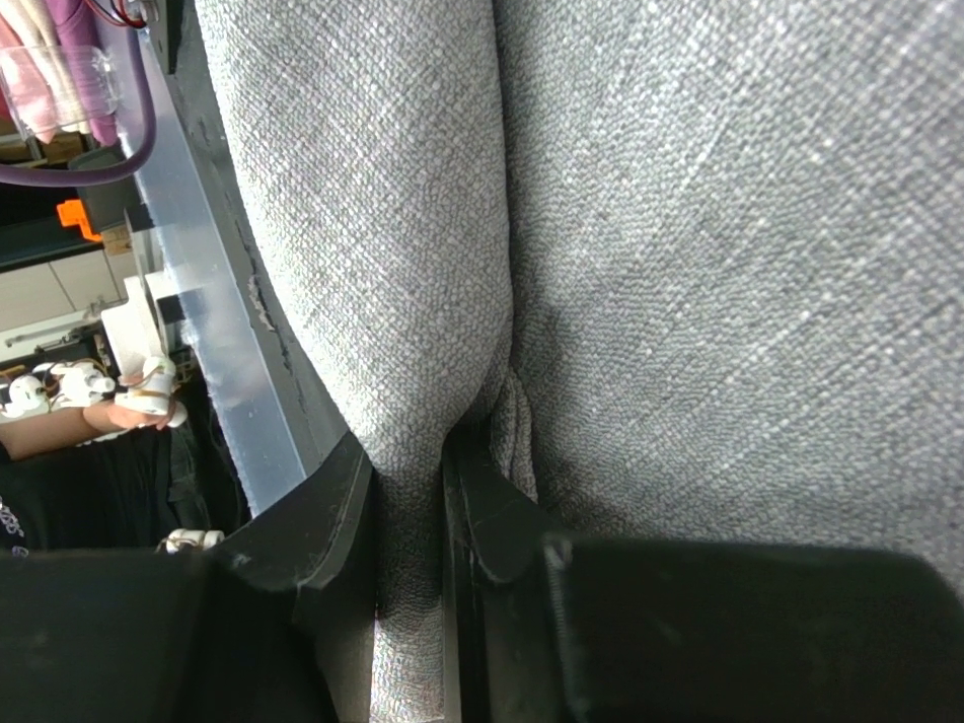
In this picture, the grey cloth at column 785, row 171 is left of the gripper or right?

right

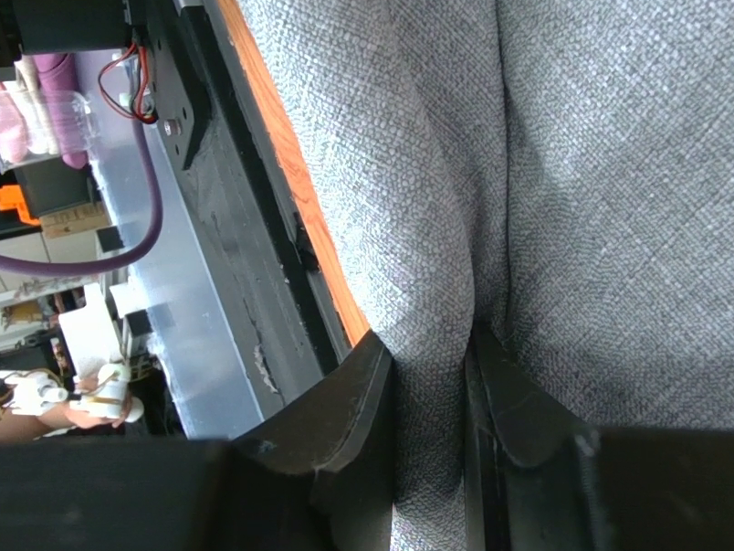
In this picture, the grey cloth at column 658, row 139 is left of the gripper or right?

right

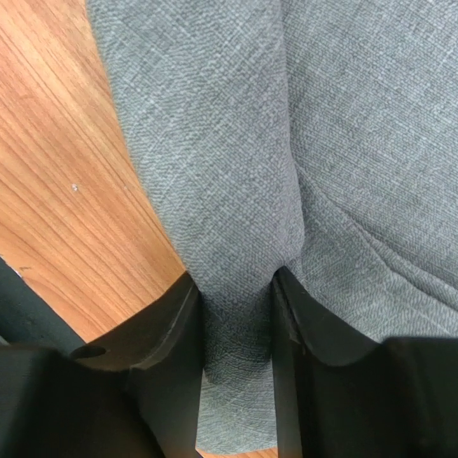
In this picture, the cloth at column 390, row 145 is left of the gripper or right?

right

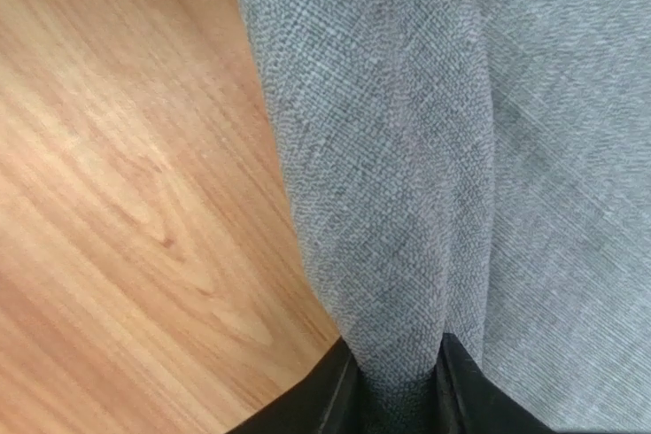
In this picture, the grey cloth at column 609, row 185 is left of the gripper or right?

right

